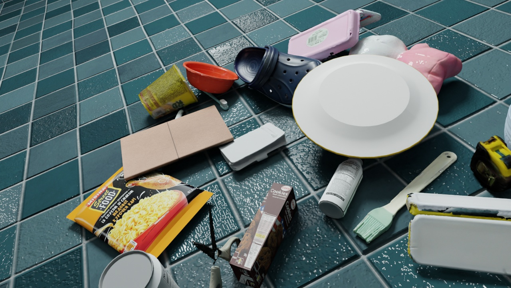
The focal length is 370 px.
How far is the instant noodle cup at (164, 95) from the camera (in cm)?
82.8
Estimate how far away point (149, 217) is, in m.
0.615
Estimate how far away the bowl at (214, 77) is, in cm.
84.2
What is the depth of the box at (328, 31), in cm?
81.6
